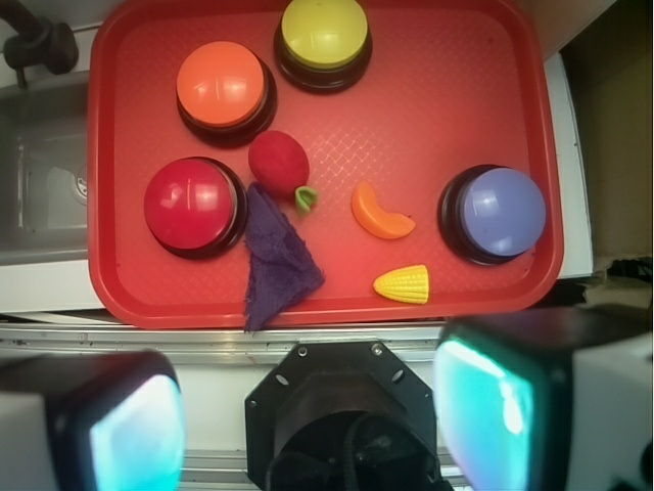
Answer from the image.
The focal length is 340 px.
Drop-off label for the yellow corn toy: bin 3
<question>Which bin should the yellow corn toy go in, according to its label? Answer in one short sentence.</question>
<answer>The yellow corn toy should go in bin 3.</answer>
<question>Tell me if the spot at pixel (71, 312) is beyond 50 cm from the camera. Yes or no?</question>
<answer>No.</answer>
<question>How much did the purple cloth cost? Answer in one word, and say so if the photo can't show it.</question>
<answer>Unknown</answer>
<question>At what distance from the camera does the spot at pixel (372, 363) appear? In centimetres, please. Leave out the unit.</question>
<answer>27.1</answer>
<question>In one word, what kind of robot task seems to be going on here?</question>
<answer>Manipulation</answer>
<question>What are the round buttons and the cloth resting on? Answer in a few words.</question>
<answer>A red plastic tray</answer>
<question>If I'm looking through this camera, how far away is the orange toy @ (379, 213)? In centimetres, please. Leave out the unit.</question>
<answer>28.2</answer>
